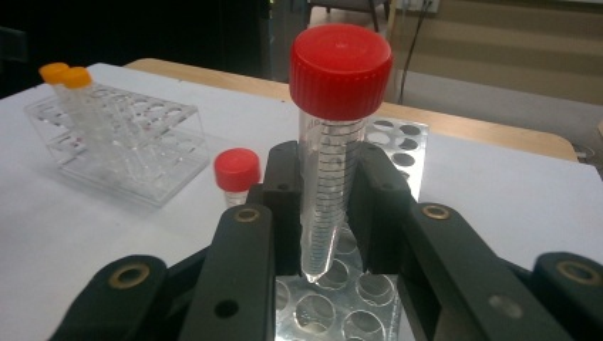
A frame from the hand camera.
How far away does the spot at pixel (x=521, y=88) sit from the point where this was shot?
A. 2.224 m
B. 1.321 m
B. 1.321 m
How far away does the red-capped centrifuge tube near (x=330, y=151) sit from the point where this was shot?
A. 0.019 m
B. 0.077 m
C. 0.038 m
B. 0.077 m
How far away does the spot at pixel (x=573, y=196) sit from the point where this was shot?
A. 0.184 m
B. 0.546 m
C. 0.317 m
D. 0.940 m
C. 0.317 m
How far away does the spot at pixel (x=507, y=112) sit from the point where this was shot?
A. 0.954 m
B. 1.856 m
B. 1.856 m
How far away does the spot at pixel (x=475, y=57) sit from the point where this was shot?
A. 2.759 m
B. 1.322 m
B. 1.322 m
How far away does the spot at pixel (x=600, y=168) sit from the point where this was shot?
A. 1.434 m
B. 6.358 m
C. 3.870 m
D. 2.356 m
A. 1.434 m
